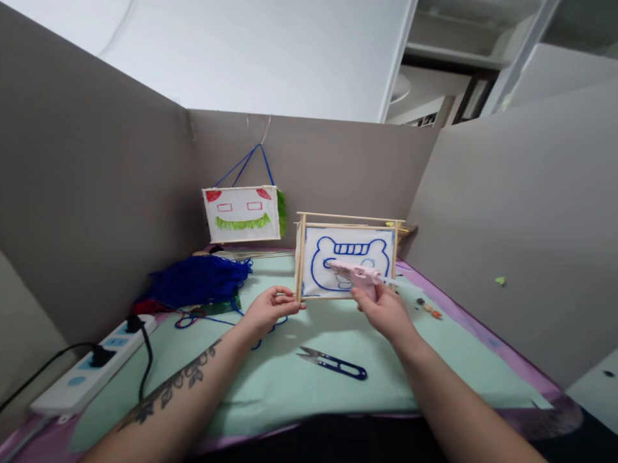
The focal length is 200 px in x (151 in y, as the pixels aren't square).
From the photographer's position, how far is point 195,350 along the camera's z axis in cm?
35.1

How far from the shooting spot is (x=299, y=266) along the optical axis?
15.64 inches

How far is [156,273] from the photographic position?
0.48m

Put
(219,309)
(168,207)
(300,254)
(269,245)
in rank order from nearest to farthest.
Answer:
(300,254) < (219,309) < (168,207) < (269,245)

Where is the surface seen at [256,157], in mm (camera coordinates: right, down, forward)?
(-164, -312, 633)

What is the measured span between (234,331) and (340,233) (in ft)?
0.96

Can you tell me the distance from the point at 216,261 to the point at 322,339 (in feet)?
1.13

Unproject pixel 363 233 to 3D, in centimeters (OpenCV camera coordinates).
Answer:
(11.1, 0.5, 42.0)

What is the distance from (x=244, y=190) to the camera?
1.750ft

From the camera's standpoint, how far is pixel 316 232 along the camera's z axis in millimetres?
405

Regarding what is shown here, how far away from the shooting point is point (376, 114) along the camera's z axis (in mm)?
1990

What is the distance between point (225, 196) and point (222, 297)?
0.34m

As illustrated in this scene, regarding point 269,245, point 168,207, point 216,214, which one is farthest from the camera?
point 269,245

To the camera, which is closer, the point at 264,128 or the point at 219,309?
the point at 219,309

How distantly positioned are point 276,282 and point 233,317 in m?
0.18

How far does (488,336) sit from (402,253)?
39.1 centimetres

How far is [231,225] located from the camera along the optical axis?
0.55 m

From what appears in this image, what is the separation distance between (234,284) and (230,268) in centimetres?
5.4

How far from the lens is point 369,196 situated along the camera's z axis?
96.0cm

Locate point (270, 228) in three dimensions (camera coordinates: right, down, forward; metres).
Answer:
(-0.108, -0.012, 0.558)

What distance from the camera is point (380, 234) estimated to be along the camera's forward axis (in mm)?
425

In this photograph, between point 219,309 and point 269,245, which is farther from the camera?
point 269,245

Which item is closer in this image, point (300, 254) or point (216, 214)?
point (300, 254)
